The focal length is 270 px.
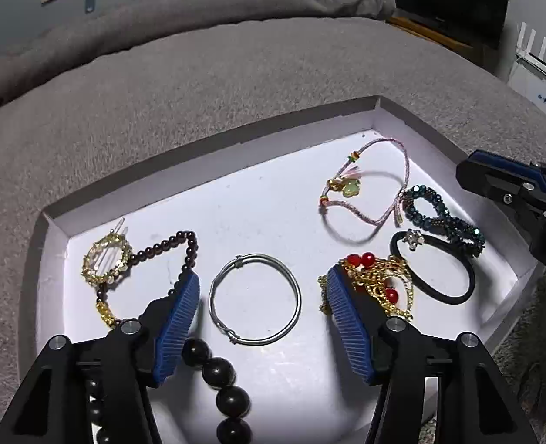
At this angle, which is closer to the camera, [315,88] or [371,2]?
[315,88]

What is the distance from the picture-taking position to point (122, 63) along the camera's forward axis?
403 mm

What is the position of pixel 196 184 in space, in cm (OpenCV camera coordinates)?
(-5.5, -2.7, 18.5)

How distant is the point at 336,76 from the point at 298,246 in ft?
0.89

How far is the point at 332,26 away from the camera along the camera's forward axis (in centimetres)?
52.4

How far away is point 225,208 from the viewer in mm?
174

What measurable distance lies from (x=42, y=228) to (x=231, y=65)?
1.081 feet

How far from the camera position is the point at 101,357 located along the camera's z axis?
6.2 centimetres

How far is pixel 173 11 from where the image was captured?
46.9 centimetres

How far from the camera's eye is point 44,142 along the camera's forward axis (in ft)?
0.81

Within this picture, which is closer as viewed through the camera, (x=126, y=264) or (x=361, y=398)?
(x=361, y=398)

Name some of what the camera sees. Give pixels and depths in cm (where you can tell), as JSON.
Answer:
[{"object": "white shallow tray", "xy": [264, 207], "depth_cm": 17.4}, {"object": "brown bead string", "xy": [173, 250]}, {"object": "black hair tie", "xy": [434, 268]}, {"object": "big black bead bracelet", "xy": [221, 390]}, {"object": "white router box", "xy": [543, 80]}, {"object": "silver bangle", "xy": [254, 299]}]

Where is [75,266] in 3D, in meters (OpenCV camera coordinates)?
(-0.134, 0.033, 0.146)

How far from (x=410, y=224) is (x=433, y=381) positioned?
0.10 m

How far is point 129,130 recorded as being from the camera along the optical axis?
245 mm

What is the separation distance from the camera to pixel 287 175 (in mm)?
192

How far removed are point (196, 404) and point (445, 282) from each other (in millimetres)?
149

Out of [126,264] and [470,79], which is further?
[470,79]
